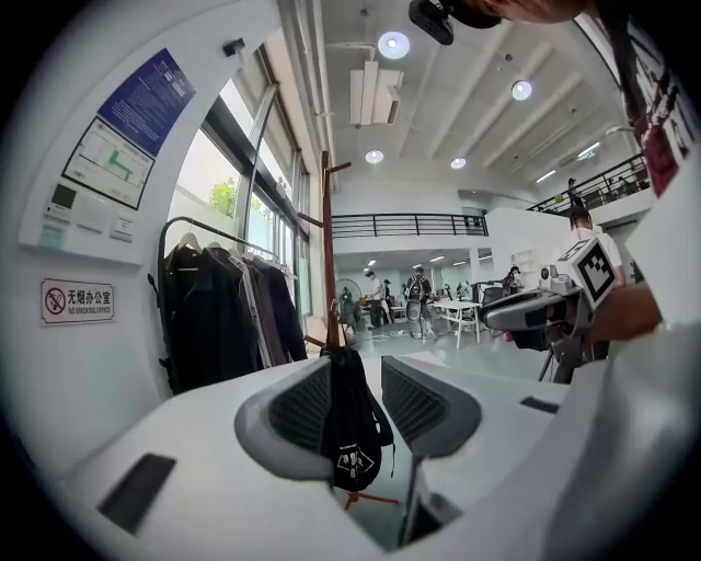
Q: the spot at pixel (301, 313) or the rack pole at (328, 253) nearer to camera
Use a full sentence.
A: Comparing how far the spot at pixel (301, 313) and the rack pole at (328, 253) are from the camera, the nearer is the rack pole at (328, 253).
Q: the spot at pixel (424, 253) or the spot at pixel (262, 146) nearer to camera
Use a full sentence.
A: Comparing how far the spot at pixel (424, 253) and the spot at pixel (262, 146) are from the camera, the nearer is the spot at pixel (262, 146).
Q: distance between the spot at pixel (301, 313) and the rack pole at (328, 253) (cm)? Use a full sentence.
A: The actual distance between the spot at pixel (301, 313) and the rack pole at (328, 253) is close to 283 cm.
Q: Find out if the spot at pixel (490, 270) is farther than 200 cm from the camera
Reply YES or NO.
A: YES
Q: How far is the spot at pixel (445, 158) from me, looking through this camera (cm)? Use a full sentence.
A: By my estimate, the spot at pixel (445, 158) is 462 cm from the camera.
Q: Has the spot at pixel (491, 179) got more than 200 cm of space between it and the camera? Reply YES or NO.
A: YES
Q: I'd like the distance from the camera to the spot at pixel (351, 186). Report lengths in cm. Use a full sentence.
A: By my estimate, the spot at pixel (351, 186) is 504 cm from the camera.
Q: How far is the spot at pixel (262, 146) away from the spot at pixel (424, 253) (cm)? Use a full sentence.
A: Going straight from the spot at pixel (262, 146) to the spot at pixel (424, 253) covers 518 cm.
